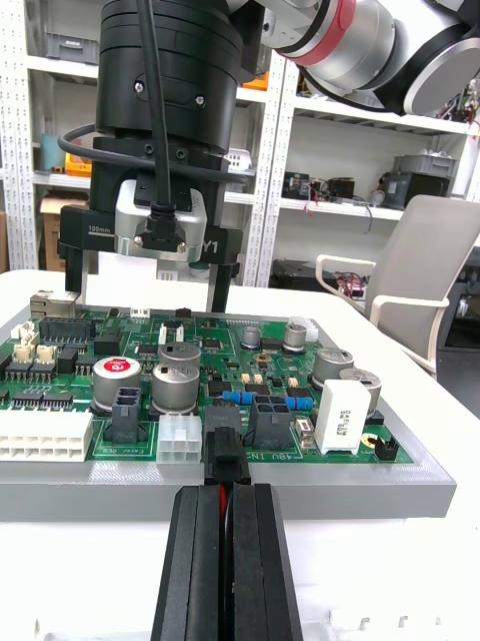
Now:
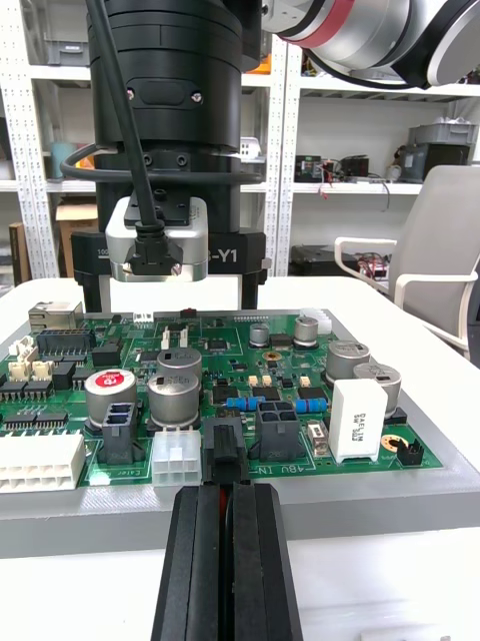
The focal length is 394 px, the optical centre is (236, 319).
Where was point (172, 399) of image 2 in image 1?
[175, 387]
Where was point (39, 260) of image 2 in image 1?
[19, 252]
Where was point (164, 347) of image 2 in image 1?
[161, 341]
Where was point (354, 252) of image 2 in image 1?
[334, 271]
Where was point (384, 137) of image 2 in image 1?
[370, 163]
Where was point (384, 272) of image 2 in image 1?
[361, 293]
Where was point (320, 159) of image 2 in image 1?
[308, 178]
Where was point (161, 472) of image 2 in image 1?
[165, 450]
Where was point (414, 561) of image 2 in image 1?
[383, 547]
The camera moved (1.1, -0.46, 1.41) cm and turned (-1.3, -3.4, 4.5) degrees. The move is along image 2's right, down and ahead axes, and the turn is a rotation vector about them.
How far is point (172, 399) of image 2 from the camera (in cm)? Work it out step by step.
In image 1: (175, 387)
Lens distortion: small
Without the rotation = (175, 387) rotated by (1.3, 3.4, -4.5) degrees = (204, 381)
Parallax in x = 204 - 172 = 32 px
Pixels from centre = 204 - 236 = -32 px
Depth = (focal length × move right - pixels from centre × move ahead) / parallax = (394 × 1.1 - (-32) × 1.41) / 32 = (433.4 - (-45.12)) / 32 = 478.52 / 32 = 15.0 cm
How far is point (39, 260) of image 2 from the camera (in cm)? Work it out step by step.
In image 1: (19, 252)
Lens distortion: small
Without the rotation = (19, 252) rotated by (1.3, 3.4, -4.5) degrees = (43, 261)
Parallax in x = 43 - 39 = 4 px, too small to triangulate
Depth by eye ≈ 213.3 cm
